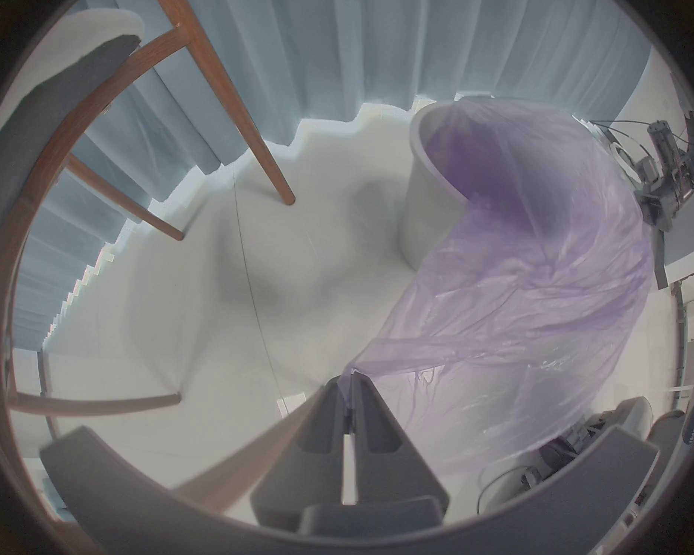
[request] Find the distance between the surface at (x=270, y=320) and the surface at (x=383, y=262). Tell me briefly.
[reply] That's roughly 10.1 inches.
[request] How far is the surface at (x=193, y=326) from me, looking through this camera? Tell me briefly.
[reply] I'd estimate 14.8 inches.
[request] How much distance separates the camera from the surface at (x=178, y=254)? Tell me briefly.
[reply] Approximately 16.9 inches.
